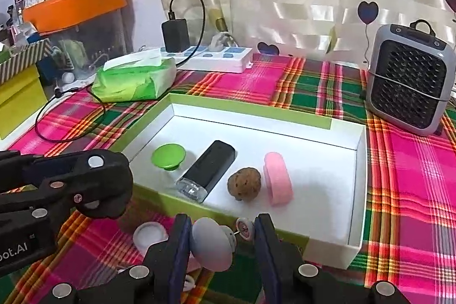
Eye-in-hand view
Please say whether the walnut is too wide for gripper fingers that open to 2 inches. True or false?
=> False.
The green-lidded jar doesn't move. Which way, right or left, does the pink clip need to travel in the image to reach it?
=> left
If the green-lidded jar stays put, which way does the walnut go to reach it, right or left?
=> left
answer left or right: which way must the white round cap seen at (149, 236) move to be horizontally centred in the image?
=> right
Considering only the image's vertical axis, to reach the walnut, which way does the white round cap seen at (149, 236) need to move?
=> up
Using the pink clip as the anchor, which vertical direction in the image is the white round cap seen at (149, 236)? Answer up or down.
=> down
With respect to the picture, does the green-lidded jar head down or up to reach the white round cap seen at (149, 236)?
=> down
